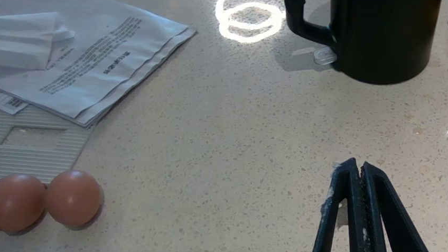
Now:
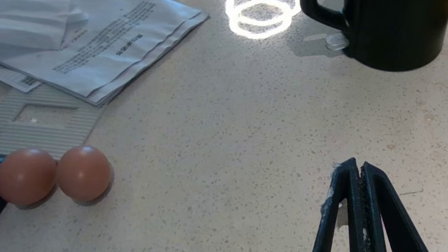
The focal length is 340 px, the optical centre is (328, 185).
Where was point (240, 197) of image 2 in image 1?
[231, 217]
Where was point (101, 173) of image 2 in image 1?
[91, 197]
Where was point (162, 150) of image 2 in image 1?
[153, 171]
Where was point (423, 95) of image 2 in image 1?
[411, 108]
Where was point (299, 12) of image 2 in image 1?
[287, 26]
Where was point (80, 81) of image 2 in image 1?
[67, 101]
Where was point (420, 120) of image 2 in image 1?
[409, 134]
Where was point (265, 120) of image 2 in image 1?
[255, 138]
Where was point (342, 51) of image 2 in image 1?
[330, 65]
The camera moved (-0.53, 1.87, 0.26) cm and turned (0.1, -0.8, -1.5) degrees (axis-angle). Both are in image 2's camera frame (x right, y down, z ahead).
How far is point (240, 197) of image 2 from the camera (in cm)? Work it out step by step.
Match in image 1: (231, 217)
Lens distortion: small
With the camera's turn undone = (231, 217) rotated by (-0.1, 0.8, 1.5) degrees = (235, 215)
Parallax in y = 215 - 197 = 18 px
Pixels from centre = 215 - 185 = 30 px
Depth = (focal length * move down - pixels from centre * move ahead) / parallax = (340 * 1.87 - 30 * 0.26) / 18 = (635.8 - 7.8) / 18 = 628 / 18 = 34.9 cm
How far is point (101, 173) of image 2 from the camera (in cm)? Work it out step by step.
Match in image 1: (91, 197)
Lens distortion: small
With the camera's turn undone = (91, 197) rotated by (-0.1, 0.8, 1.5) degrees = (98, 191)
Parallax in y = 191 - 173 = 18 px
Pixels from centre = 191 - 185 = 6 px
Depth = (focal length * move down - pixels from centre * move ahead) / parallax = (340 * 1.87 - 6 * 0.26) / 18 = (635.8 - 1.56) / 18 = 634.24 / 18 = 35.2 cm
